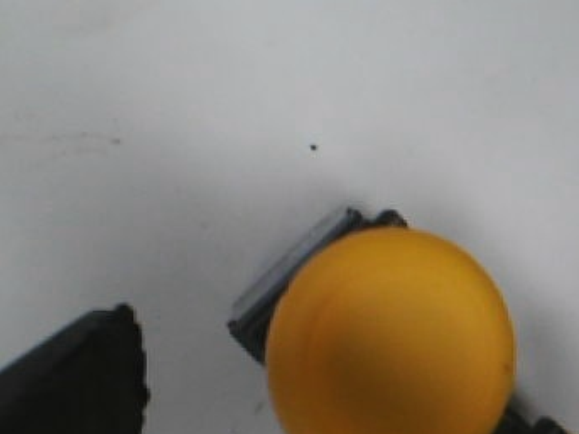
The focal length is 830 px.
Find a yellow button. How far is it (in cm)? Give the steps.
Position in the image: (390, 331)
Edges: (267, 358), (514, 358)
Apparent size = 514 - 267 = 247 px
Physical size ≈ 3.8 cm
Distance = focal length * physical size / apparent size = 830 * 3.8 / 247 = 12.8 cm
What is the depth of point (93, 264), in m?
0.18
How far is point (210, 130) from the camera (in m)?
0.19
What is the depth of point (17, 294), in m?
0.18
